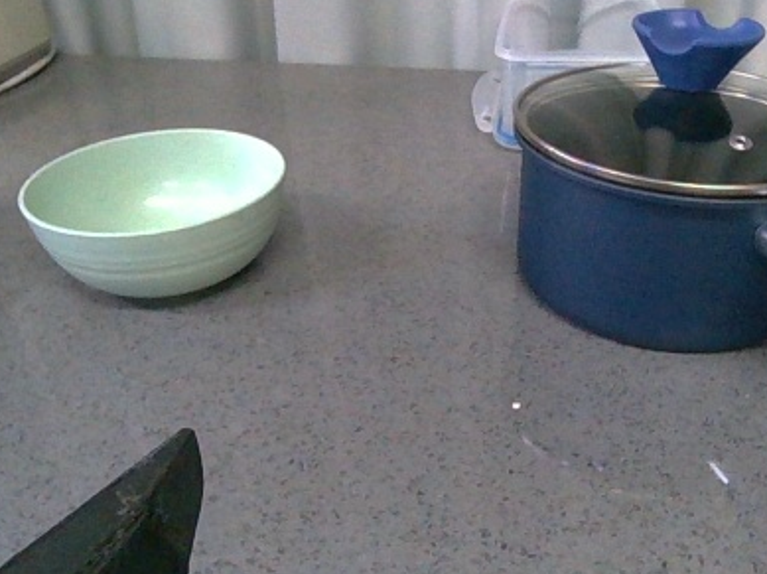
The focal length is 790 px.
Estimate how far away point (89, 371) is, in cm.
36.4
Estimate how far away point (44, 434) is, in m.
0.328
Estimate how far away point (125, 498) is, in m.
0.083
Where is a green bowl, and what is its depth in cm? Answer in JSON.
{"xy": [140, 188], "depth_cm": 46.9}
